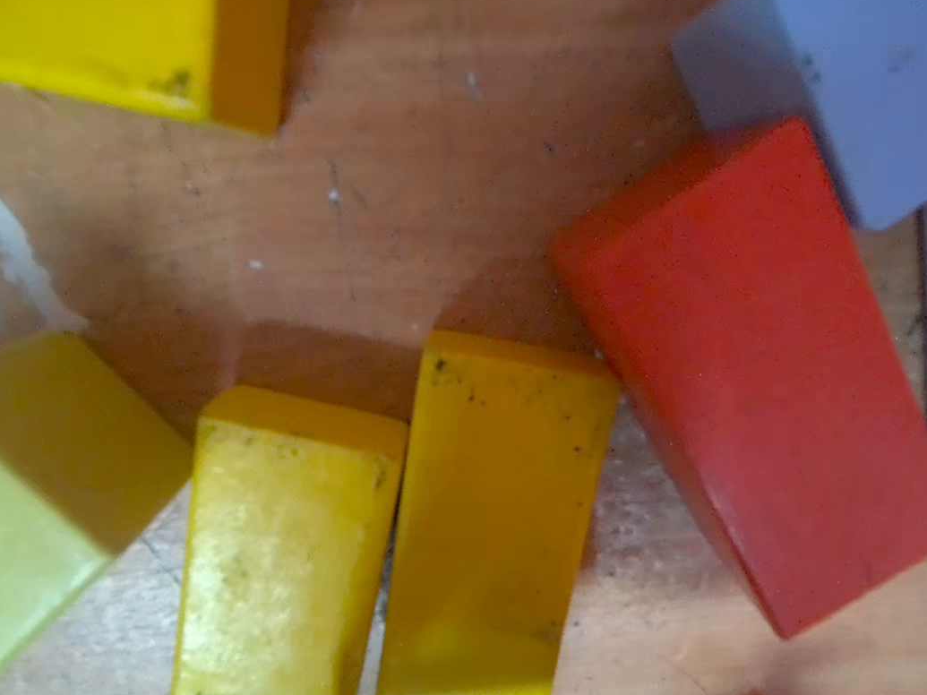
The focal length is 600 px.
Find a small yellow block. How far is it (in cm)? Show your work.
Position in the image: (296, 470)
Opposite edges: (179, 641), (360, 668)
Apparent span = √((360 − 179)² + (668 − 641)²) = 183 px
Real span ≈ 2.9 cm
Distance from the camera = focal length × real span / apparent span = 600 × 2.9 / 183 = 9.5 cm
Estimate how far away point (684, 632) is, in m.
0.120
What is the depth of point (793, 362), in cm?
7.4
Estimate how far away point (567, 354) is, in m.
0.100
